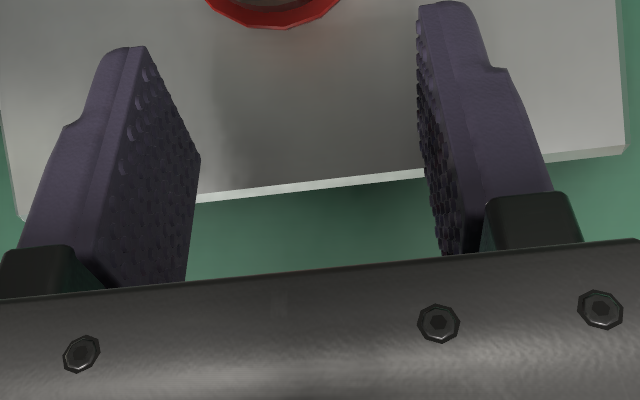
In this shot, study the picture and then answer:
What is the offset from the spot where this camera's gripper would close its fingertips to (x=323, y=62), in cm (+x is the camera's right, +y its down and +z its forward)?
(0.7, -1.7, 4.1)

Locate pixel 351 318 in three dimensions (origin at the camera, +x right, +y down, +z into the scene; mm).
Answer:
(4, 14, 65)

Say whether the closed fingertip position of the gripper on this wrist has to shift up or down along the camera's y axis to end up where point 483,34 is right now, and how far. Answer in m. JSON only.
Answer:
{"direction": "up", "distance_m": 0.024}

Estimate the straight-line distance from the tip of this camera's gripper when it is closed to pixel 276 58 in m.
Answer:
0.047

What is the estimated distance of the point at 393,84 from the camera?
0.553 ft

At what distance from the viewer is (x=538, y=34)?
163mm

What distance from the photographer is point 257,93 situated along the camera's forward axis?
172 mm

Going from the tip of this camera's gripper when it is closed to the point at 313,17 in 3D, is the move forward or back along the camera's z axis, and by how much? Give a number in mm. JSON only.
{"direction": "forward", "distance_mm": 37}

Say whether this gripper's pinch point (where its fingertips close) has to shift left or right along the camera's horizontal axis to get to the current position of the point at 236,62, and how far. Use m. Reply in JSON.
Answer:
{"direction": "left", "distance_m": 0.020}

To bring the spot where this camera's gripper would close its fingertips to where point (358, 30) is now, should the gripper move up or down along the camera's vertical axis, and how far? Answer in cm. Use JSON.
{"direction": "up", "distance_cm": 2.6}

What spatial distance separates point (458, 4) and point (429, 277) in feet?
0.213

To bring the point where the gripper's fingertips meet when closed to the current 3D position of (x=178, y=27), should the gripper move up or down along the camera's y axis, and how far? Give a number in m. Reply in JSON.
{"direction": "up", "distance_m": 0.029}

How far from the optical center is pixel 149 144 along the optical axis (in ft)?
0.365

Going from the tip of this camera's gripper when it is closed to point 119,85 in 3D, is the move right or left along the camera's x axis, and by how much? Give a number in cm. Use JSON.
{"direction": "left", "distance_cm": 3.4}

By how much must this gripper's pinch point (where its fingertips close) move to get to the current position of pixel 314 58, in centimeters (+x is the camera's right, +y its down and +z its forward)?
(0.4, -1.8, 4.1)

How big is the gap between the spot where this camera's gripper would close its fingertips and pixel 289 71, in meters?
0.045

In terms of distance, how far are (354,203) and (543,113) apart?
70mm

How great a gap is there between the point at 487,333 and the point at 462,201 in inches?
0.98

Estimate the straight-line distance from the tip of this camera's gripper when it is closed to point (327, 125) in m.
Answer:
0.044

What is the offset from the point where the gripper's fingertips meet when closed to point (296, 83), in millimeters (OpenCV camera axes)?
(-1, -11, 42)
